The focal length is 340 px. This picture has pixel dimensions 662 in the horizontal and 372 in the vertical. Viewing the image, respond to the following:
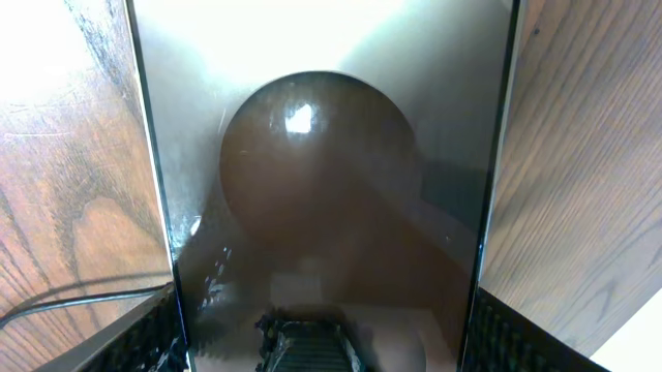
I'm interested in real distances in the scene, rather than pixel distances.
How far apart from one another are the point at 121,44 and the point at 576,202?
1.082 feet

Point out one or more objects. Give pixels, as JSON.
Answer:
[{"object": "phone", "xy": [322, 186]}]

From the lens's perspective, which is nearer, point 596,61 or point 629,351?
point 596,61

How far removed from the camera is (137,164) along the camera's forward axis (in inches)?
6.90

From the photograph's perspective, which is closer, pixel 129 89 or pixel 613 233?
pixel 129 89

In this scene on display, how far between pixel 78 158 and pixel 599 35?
0.285m

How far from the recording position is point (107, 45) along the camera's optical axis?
13.9 centimetres

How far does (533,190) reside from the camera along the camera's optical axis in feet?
0.839

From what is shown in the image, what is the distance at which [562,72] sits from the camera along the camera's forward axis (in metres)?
0.195

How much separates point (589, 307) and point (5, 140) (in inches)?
22.68

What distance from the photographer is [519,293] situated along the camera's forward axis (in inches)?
14.15

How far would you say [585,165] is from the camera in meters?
0.251

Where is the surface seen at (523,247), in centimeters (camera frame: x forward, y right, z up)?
(30.3, 17.3, -5.5)

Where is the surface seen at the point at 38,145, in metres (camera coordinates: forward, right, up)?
(0.158, -0.140, 0.020)

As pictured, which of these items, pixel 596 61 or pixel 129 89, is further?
pixel 596 61

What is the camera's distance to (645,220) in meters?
0.321

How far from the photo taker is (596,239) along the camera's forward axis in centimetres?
32.3

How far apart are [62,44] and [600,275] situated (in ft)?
1.639
